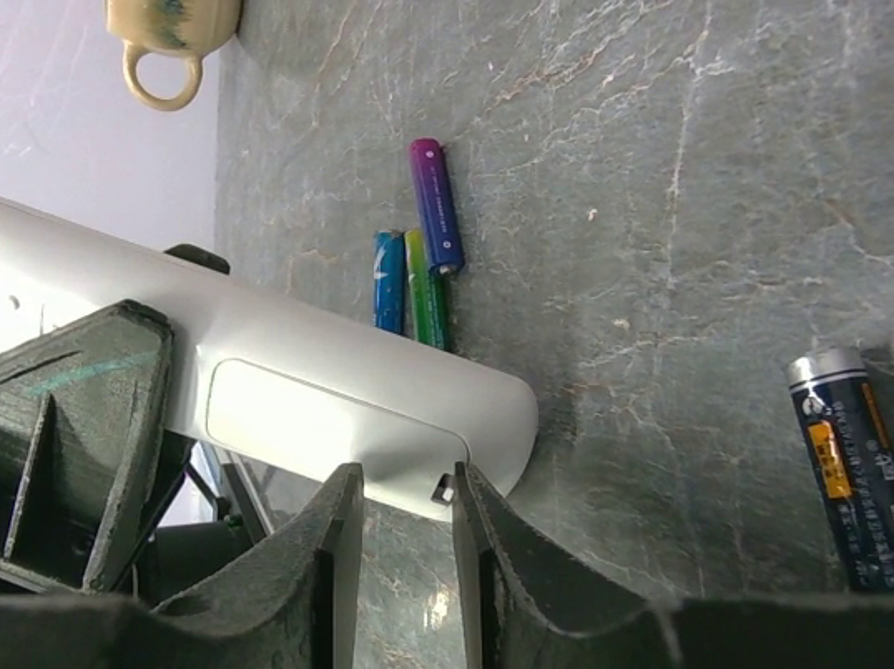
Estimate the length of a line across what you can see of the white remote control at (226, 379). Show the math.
Physical span ~ 3.8 cm
Edge pixels: (206, 440), (258, 290)
Span in the image = sqrt((258 - 206)**2 + (440 - 290)**2) = 159 px
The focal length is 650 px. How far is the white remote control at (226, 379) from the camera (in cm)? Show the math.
Depth = focal length * physical span / span in the image = 650 * 3.8 / 159 = 15.5 cm
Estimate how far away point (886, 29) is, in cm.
8.8
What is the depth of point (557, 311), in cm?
15.3
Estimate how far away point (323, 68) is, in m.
0.30
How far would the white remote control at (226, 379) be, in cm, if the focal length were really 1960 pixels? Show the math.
Depth = focal length * physical span / span in the image = 1960 * 3.8 / 159 = 46.8 cm
